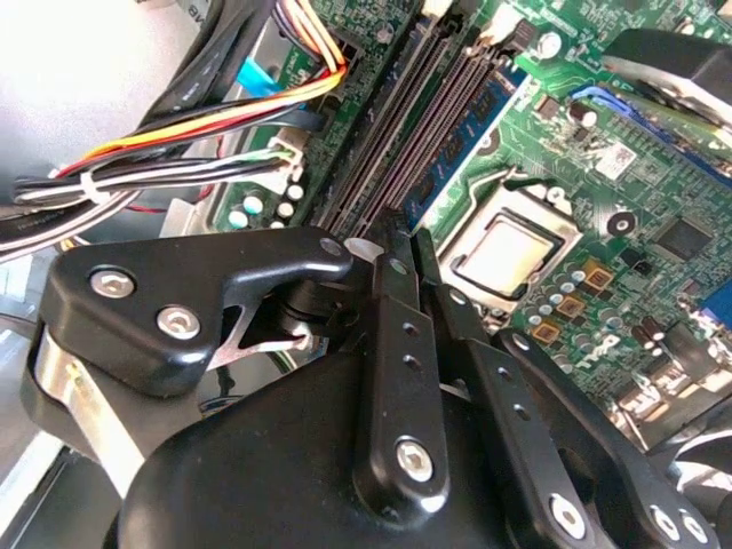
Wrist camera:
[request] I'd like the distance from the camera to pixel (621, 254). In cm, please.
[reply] Approximately 20.6 centimeters.
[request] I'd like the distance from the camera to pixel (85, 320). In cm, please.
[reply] Approximately 6.8 centimeters.
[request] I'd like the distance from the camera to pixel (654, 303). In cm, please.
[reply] Approximately 22.3 centimeters.
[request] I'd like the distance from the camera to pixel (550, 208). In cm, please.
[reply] Approximately 19.0 centimeters.
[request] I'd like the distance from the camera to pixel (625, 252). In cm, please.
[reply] Approximately 20.5 centimeters.
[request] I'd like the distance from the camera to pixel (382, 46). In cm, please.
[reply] Approximately 15.8 centimeters.
